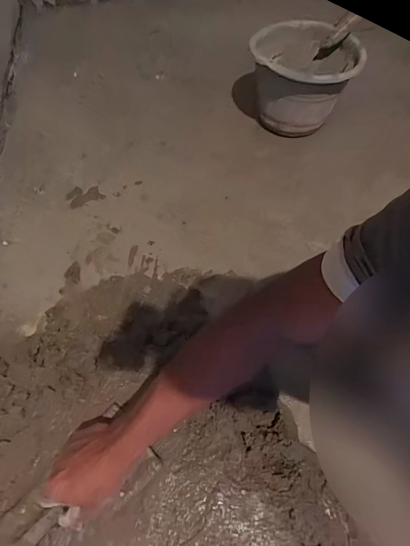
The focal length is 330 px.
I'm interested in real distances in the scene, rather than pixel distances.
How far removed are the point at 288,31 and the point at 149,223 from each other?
61.3 centimetres

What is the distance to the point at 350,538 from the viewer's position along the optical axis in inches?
18.42

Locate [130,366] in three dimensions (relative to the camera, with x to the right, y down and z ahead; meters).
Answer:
(-0.128, 0.160, 0.566)

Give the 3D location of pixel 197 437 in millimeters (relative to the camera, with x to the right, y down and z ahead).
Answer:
(-11, 253, 509)

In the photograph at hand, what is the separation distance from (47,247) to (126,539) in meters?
0.585

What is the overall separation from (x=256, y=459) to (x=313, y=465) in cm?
9.3

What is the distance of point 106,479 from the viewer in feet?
1.256

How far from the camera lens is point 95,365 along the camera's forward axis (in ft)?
1.830

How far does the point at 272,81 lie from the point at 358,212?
41.0 cm

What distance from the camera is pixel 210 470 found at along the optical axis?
48.9 centimetres

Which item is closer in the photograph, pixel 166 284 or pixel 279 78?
pixel 166 284

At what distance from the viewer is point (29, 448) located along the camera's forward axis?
51.3 centimetres

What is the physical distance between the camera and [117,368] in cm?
56.3

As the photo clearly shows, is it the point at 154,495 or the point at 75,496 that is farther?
the point at 154,495

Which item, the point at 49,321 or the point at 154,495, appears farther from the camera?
the point at 49,321

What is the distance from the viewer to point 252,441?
1.688ft

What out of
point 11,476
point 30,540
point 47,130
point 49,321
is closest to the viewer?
point 30,540

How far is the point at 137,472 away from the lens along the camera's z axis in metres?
0.476

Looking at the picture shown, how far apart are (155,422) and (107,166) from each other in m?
0.841

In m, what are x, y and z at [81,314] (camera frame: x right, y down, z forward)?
(-0.248, 0.083, 0.666)

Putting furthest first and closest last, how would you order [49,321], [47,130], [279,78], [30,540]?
[47,130]
[279,78]
[49,321]
[30,540]

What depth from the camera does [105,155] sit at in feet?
3.294

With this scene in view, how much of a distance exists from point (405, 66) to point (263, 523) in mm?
1022
